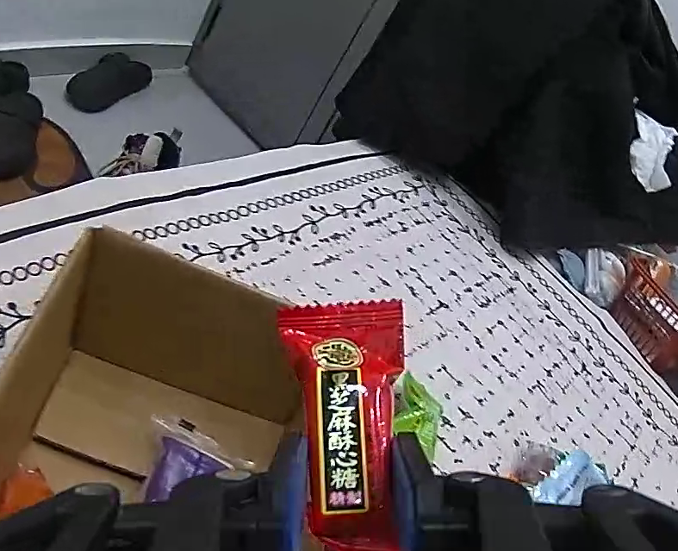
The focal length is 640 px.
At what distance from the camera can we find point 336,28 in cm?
132.9

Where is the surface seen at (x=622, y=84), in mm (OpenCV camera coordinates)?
(311, -212, 637)

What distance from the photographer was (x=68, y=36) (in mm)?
1301

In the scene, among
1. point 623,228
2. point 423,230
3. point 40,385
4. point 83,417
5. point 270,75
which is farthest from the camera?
point 270,75

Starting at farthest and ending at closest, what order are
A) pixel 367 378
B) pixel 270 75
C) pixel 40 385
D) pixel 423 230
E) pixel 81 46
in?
pixel 270 75 > pixel 81 46 > pixel 423 230 > pixel 40 385 > pixel 367 378

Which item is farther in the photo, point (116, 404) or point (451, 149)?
point (451, 149)

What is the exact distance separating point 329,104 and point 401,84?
741 mm

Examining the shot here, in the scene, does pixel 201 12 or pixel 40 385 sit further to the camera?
pixel 201 12

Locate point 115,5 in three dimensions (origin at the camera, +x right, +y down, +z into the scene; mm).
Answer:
(-518, -627, 1334)

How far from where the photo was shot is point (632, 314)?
684mm

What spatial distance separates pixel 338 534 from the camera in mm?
131

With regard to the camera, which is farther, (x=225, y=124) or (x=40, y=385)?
(x=225, y=124)

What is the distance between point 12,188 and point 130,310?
2.794 ft

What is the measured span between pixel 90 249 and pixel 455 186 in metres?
0.480

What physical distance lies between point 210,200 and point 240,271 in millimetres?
72

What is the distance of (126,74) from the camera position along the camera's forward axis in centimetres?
138.0

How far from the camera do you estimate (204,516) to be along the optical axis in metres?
0.087

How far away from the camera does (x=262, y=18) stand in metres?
1.452

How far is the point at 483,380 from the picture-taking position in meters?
0.496

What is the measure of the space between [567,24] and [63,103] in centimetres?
109.7

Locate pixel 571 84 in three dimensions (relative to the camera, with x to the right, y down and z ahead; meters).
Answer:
(0.239, -0.199, 0.611)

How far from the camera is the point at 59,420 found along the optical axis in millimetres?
311

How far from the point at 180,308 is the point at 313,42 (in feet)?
3.854
